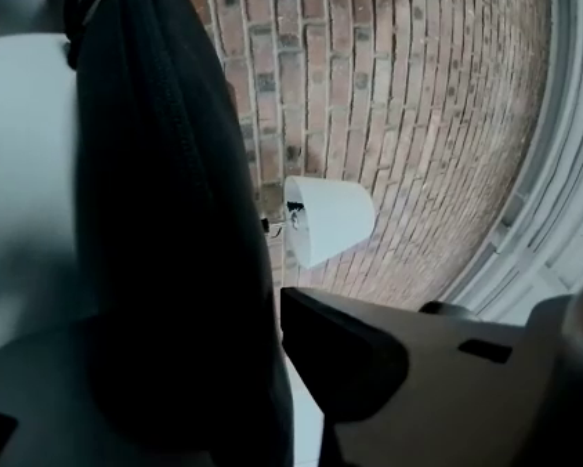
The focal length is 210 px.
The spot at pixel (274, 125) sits 0.436 m from the camera.
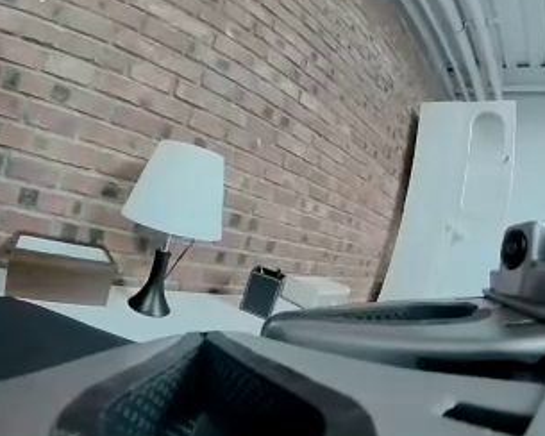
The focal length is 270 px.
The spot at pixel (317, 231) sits 1.129 m from the camera.
